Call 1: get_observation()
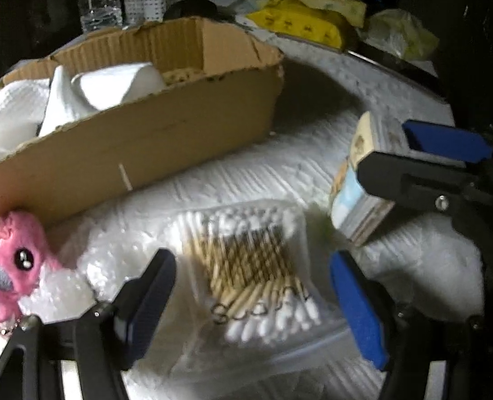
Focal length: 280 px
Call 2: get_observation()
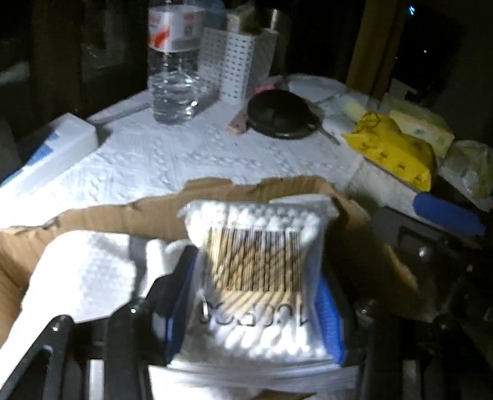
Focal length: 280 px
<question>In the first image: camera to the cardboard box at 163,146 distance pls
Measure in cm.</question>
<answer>15.2 cm.</answer>
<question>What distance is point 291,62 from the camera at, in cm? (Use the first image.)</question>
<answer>30.3 cm.</answer>
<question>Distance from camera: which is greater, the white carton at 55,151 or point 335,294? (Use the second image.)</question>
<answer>The white carton at 55,151.</answer>
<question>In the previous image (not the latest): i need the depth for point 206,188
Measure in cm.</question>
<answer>17.6 cm.</answer>
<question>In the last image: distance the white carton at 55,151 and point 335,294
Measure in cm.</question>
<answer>29.1 cm.</answer>
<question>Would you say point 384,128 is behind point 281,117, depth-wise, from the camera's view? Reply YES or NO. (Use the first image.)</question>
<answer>NO.</answer>
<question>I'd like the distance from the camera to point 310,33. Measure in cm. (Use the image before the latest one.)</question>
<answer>32.5 cm.</answer>
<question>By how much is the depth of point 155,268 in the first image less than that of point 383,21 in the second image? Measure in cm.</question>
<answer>49.1 cm.</answer>
